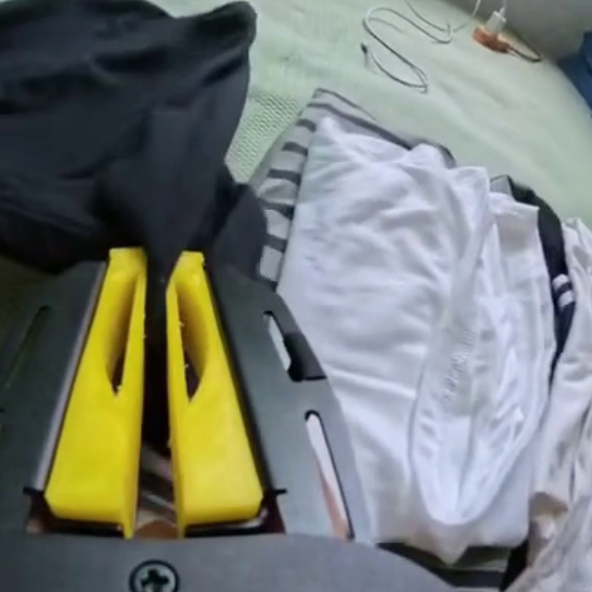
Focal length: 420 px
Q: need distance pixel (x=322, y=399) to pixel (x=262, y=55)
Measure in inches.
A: 19.1 in
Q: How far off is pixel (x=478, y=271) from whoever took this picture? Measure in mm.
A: 294 mm
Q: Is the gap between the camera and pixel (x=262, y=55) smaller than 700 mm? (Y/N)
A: Y
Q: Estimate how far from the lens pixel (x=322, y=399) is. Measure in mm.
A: 82 mm
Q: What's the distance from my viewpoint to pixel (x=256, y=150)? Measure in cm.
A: 36.0 cm
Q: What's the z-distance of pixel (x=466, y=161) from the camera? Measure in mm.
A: 496 mm
